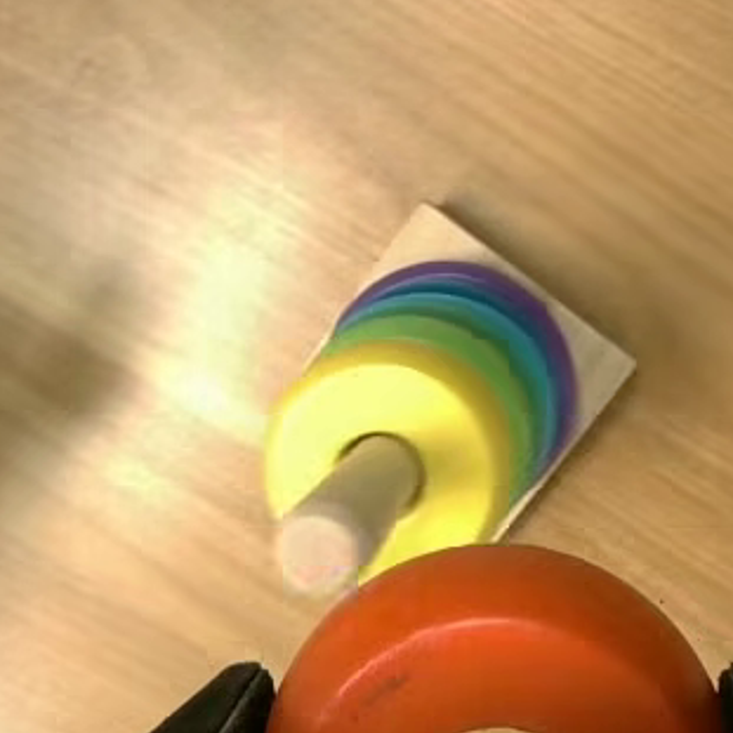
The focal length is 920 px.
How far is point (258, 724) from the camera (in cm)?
9.2
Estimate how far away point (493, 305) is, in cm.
24.2
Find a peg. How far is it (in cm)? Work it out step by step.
Position in the image: (352, 517)
Edges: (318, 483), (381, 546)
Apparent size = sqrt((381 - 318)**2 + (546 - 483)**2) = 89 px
True size ~ 1.3 cm
Distance = focal length * true size / apparent size = 920 * 1.3 / 89 = 13.4 cm
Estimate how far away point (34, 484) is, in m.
0.326
